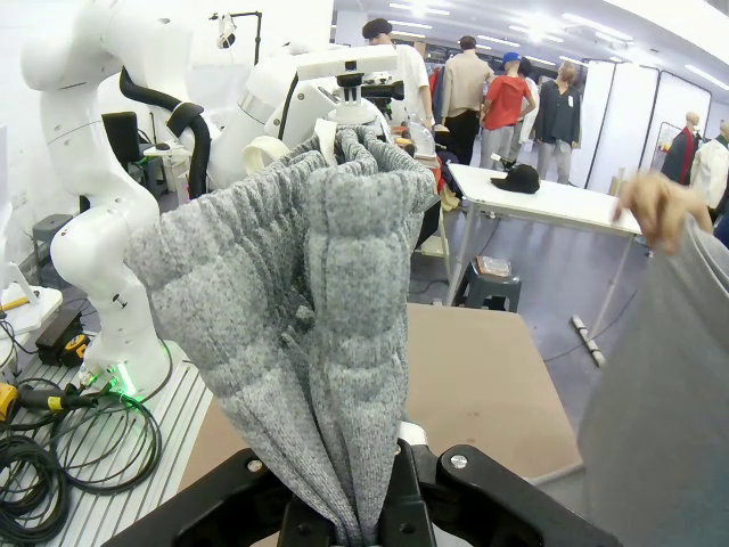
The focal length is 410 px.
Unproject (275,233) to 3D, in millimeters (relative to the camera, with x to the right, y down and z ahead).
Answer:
(-20, -12, 90)

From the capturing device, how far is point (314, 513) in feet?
0.286

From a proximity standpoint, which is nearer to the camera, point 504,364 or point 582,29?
point 504,364

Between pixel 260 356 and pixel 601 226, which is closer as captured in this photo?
pixel 260 356

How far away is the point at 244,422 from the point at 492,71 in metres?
4.238

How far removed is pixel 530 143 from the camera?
4.136 meters

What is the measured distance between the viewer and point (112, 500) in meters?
0.535

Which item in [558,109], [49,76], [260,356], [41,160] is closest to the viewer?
[260,356]

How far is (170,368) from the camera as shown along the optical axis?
0.815 m

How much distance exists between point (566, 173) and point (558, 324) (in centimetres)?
241.9

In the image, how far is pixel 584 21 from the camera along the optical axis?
3966 millimetres

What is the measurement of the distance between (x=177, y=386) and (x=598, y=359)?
7.188 feet

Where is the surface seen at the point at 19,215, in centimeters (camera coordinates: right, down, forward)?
(-234.9, -47.7, 209.6)

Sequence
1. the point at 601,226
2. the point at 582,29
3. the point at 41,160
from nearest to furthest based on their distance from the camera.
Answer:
the point at 601,226 → the point at 41,160 → the point at 582,29

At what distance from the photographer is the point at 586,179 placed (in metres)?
5.020

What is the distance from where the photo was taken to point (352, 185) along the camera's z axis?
7.7 centimetres

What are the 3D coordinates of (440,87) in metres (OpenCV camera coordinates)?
(0.731, -1.906, 3.626)

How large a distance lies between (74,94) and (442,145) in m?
3.583

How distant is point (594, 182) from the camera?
484.5 cm

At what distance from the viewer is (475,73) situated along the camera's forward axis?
3.490m

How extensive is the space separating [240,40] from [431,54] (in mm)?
3565

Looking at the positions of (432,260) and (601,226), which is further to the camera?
(432,260)

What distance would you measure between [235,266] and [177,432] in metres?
0.740
